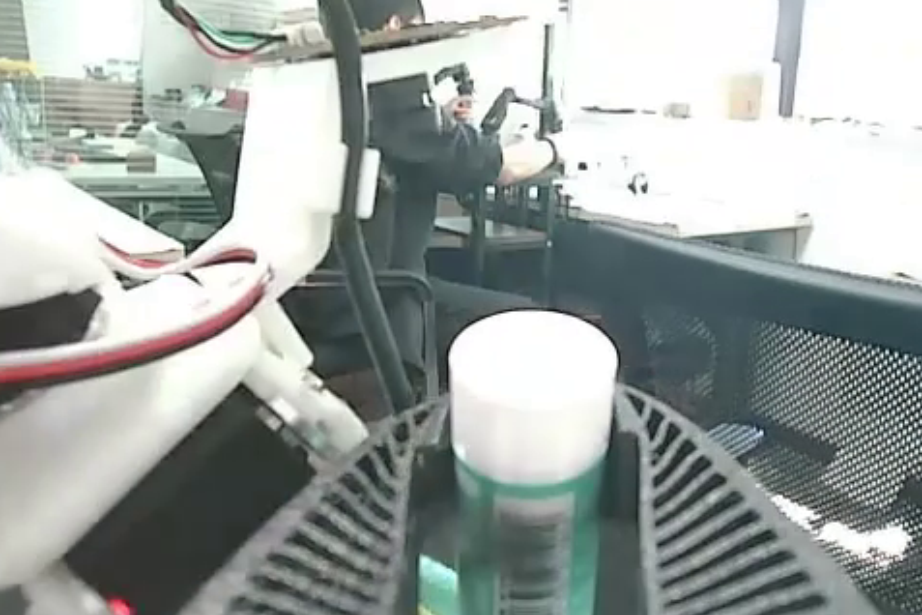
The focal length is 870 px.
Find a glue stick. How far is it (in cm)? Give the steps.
Location: (528, 544)
Edges: (459, 519), (598, 529)
Span in pixels = √((598 - 459)² + (529 - 519)²) = 139 px
Physical span ≈ 1.9 cm
Depth = focal length · physical span / span in pixels = 870 · 1.9 / 139 = 11.9 cm
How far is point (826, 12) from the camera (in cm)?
213.5
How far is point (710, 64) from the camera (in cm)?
241.6
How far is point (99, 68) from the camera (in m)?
2.731
